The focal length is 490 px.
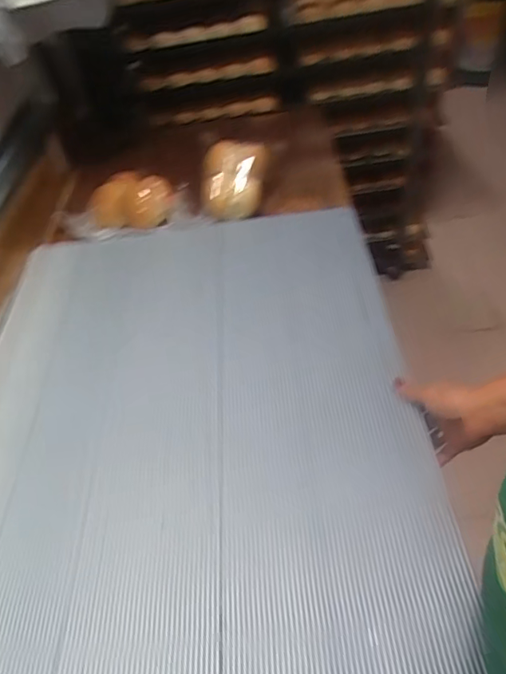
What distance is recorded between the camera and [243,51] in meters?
1.266

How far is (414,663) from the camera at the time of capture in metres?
0.452

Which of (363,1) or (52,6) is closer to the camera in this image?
(52,6)

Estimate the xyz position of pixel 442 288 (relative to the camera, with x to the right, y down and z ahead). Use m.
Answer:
(0.758, -0.196, 1.986)

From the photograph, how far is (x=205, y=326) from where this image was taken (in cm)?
94.2

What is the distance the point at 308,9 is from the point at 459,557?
1351 mm

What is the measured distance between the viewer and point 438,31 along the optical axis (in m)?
1.292

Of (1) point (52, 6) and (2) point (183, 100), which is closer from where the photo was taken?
(1) point (52, 6)

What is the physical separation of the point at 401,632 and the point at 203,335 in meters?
0.596

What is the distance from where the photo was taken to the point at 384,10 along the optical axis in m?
1.307

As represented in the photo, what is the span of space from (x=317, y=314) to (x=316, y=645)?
0.614m

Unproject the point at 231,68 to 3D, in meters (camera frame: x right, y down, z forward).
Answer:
(-0.059, -0.716, 1.292)

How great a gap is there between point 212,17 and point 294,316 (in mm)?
836

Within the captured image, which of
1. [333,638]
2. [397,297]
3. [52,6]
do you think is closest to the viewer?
[333,638]

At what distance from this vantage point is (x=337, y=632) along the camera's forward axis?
472mm

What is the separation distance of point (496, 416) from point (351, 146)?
1.112 metres

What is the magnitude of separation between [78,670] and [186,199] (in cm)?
69.6

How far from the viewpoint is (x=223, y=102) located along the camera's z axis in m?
1.338

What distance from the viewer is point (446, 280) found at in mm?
1999

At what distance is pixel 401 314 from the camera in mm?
1948

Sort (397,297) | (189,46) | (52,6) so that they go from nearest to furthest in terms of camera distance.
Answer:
(52,6)
(189,46)
(397,297)

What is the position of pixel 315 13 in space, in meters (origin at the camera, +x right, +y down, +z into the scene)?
(0.168, -0.867, 1.301)
